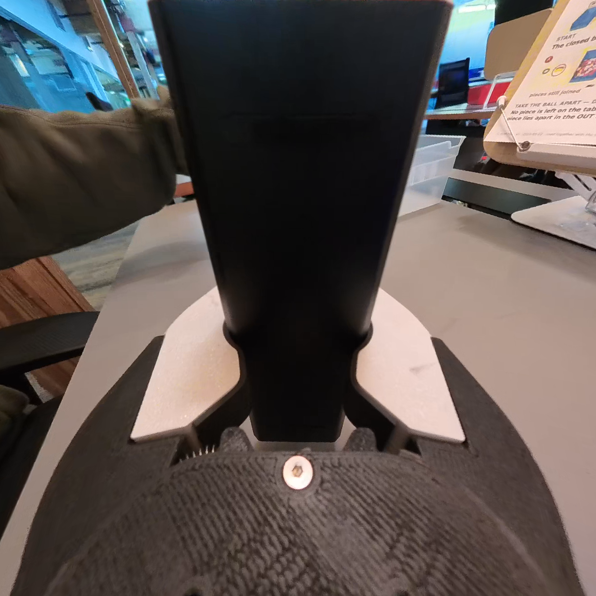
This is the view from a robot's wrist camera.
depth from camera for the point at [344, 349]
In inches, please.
3.5 inches.
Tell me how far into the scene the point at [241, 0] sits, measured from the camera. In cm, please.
4.0 centimeters.
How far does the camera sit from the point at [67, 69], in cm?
427.2 centimeters.
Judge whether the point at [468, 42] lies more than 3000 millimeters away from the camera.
Yes.
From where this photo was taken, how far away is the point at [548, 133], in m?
0.268 meters.
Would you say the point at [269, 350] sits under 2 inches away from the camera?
No.
